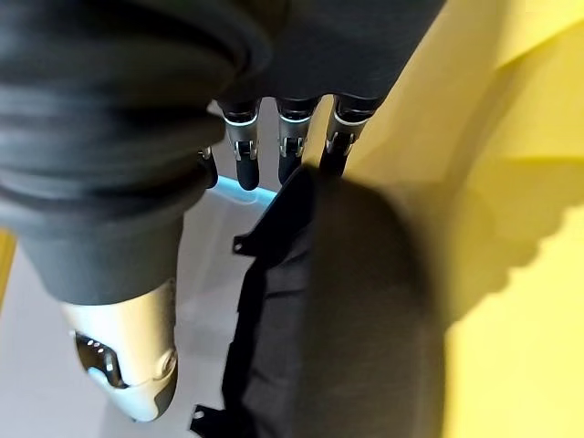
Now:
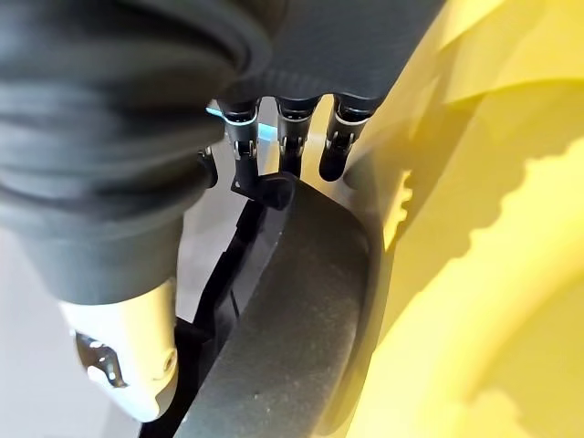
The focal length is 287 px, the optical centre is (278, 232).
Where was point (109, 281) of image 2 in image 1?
on the gripper
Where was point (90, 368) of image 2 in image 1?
on the gripper
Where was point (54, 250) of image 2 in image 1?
on the gripper
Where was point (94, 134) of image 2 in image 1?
on the gripper
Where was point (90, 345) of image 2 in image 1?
on the gripper
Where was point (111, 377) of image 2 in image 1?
on the gripper
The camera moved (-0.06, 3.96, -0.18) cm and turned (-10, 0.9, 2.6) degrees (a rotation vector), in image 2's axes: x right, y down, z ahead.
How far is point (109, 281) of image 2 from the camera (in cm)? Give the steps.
Match in image 1: it moves with the camera, so can't triangulate
Depth ≈ 6.5 cm
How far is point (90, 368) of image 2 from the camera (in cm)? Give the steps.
Match in image 1: it moves with the camera, so can't triangulate
Depth ≈ 8.1 cm
